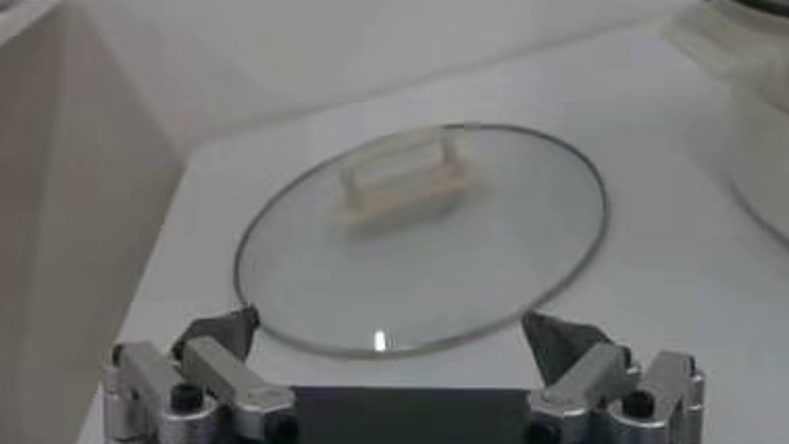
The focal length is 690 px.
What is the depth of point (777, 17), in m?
0.32
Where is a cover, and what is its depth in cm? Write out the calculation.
Pixel: (421, 236)
Opposite edges: (240, 300), (599, 180)
Size in the image = sqrt((599 - 240)^2 + (300 - 180)^2) = 379 px
Actual size: about 27.3 cm
Depth = focal length * actual size / size in the image = 690 * 27.3 / 379 = 49.7 cm
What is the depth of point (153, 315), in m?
0.50
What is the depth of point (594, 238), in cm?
44.4
